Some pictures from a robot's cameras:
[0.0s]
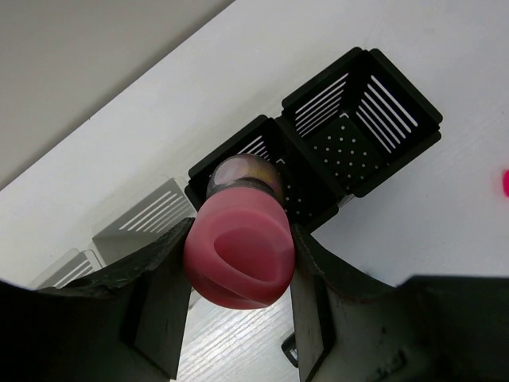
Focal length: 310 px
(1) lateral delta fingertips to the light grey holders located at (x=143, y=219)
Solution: left: 85 millimeters
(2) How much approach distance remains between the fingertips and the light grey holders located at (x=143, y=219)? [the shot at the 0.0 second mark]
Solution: approx. 63 millimeters
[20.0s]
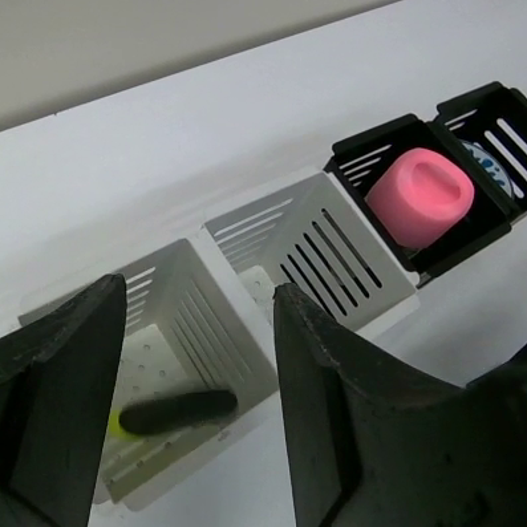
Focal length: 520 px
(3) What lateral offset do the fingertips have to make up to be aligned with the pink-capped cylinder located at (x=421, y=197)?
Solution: right: 101 millimeters
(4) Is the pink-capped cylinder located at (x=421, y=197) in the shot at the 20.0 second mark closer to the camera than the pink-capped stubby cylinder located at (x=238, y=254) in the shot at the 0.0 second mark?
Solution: no
